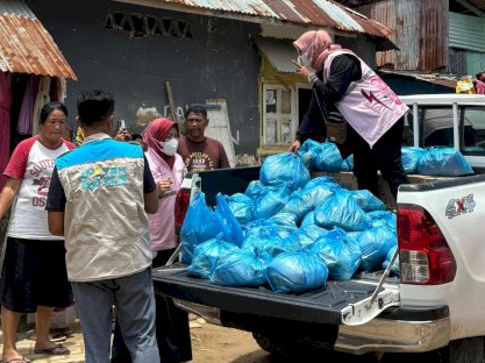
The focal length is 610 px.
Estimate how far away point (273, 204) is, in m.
3.93
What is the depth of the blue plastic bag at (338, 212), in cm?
358.4
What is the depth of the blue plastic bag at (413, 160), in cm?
447.3
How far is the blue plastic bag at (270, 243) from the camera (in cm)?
333.7
